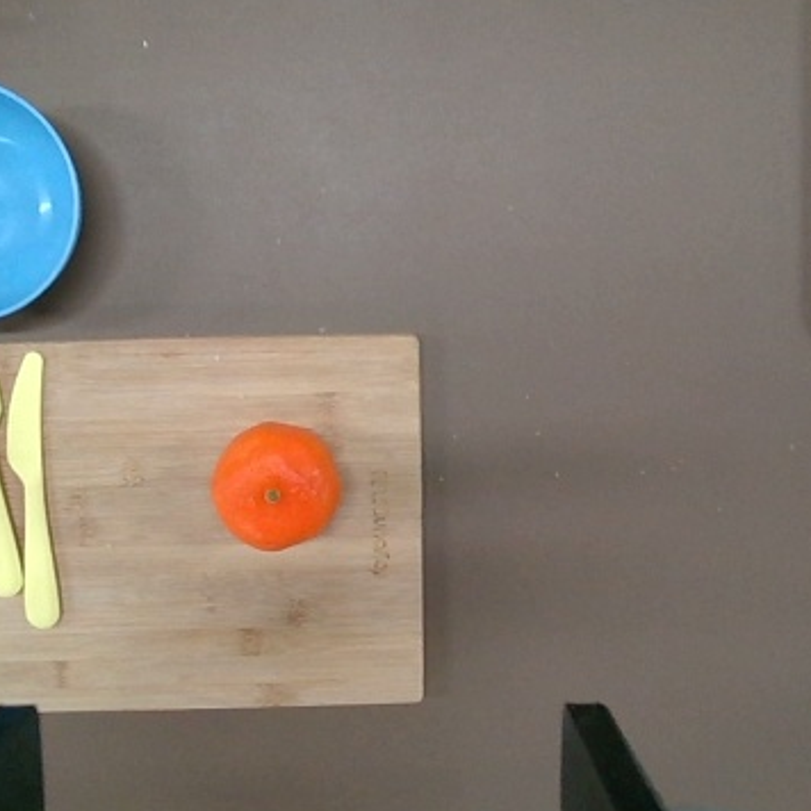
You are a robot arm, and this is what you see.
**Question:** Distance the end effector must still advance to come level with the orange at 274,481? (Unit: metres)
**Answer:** 0.329m

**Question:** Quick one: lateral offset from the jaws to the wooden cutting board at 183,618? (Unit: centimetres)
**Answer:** 10.3cm left

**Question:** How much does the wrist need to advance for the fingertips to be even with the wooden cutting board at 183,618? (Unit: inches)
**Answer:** 15.2in

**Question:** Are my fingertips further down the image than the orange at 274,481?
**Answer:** yes

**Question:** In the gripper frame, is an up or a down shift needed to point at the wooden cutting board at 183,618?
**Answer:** down

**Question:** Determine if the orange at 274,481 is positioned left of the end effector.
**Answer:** yes

